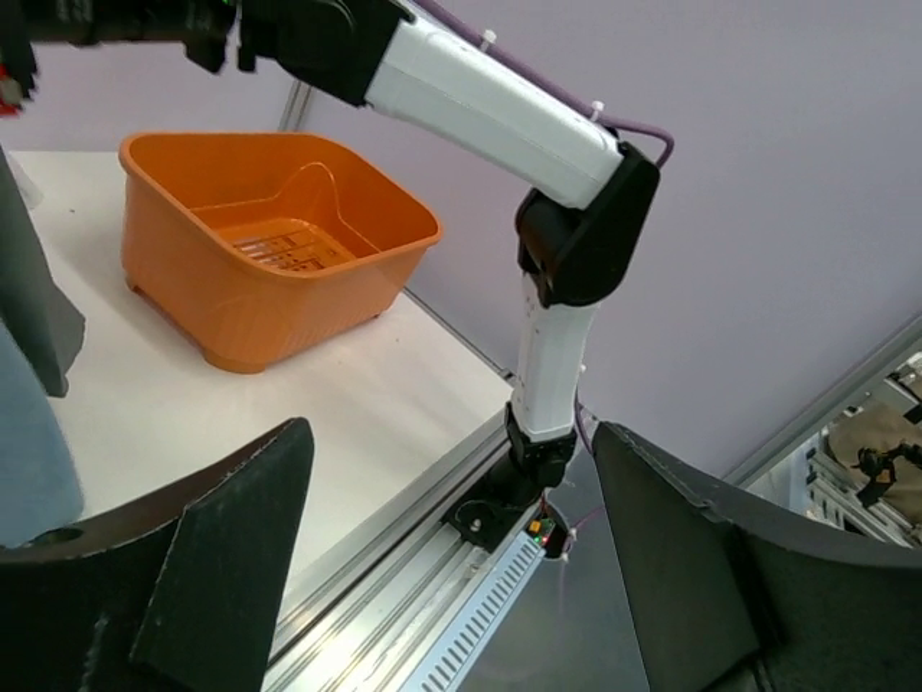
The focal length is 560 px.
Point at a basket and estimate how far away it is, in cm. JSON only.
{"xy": [270, 244], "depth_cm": 86.2}
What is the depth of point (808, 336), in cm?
77.1
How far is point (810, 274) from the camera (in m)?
0.75
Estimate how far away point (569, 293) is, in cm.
45.2
